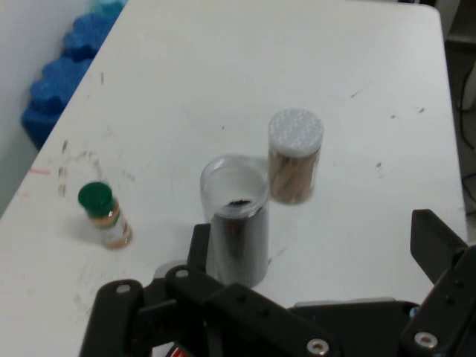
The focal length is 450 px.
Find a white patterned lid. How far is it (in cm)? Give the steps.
Location: (296, 129)
Opposite edges: (268, 133), (323, 133)
Size in pixels = 323 - 268 = 55 px
Real size ~ 6.1 cm
Distance from the camera = focal length * real size / size in pixels = 450 * 6.1 / 55 = 49.9 cm
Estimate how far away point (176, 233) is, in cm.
57.2
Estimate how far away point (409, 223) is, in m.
0.568
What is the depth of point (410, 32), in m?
0.799
